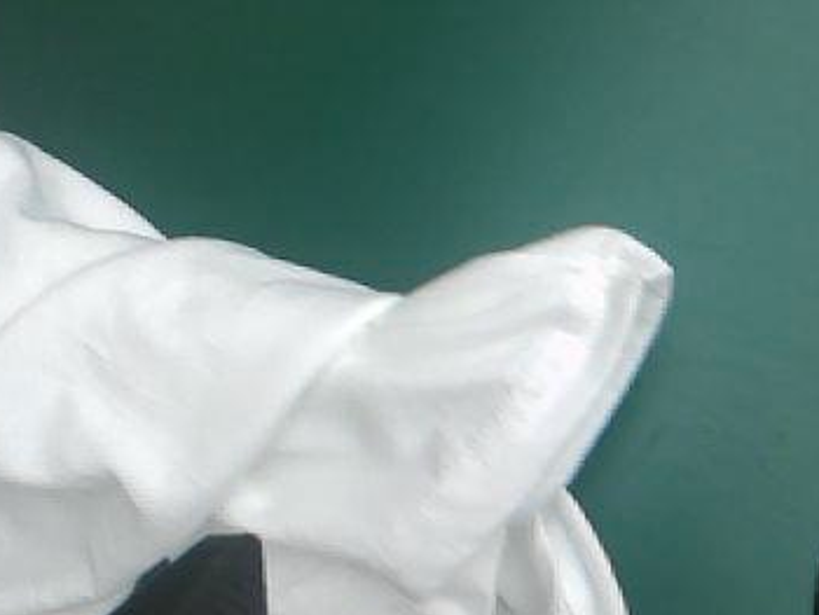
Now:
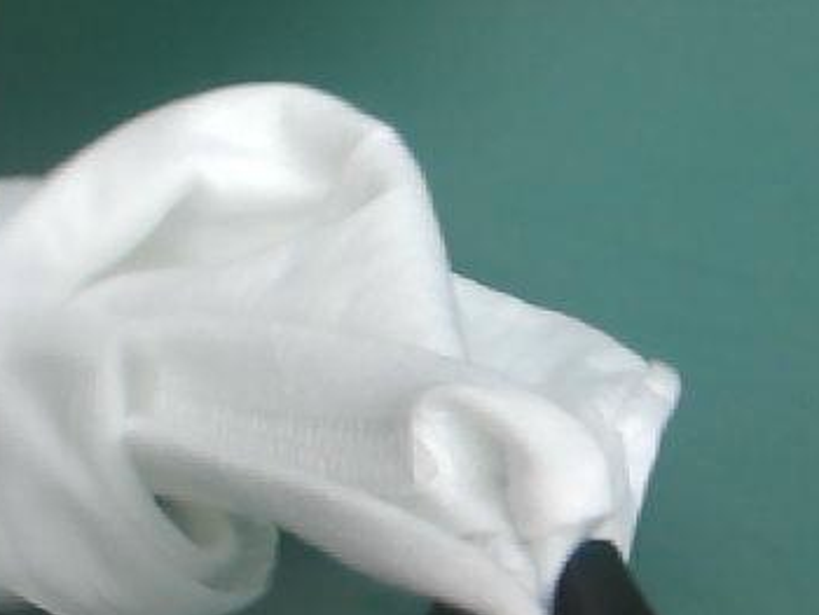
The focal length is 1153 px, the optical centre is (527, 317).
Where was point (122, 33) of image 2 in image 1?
[351, 79]
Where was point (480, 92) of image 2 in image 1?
[669, 146]
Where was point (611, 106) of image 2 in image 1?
[793, 165]
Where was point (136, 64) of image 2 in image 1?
[361, 106]
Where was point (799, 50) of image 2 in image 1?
out of view
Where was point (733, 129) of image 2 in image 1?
out of view
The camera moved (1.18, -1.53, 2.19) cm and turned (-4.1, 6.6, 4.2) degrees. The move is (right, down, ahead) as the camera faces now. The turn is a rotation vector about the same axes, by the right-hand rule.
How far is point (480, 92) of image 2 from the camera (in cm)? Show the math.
Same point in image 1: (669, 146)
Lens distortion: small
Corrected for the turn = (669, 146) rotated by (4.1, -6.6, -4.2) degrees = (521, 57)
Parallax in x = 521 - 480 = 41 px
Pixels from centre = 521 - 527 = -6 px
Depth = (focal length * move right - pixels from centre * move ahead) / parallax = (1153 * 1.18 - (-6) * 2.19) / 41 = (1360.54 - (-13.14)) / 41 = 1373.68 / 41 = 33.5 cm
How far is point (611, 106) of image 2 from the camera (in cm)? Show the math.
Same point in image 1: (793, 165)
Lens distortion: small
Corrected for the turn = (793, 165) rotated by (4.1, -6.6, -4.2) degrees = (644, 70)
Parallax in y = 70 - 106 = -36 px
Pixels from centre = 70 - 317 = -247 px
Depth = (focal length * move down - pixels from centre * move ahead) / parallax = (1153 * (-1.53) - (-247) * 2.19) / (-36) = (-1764.09 - (-540.93)) / (-36) = -1223.16 / (-36) = 34.0 cm
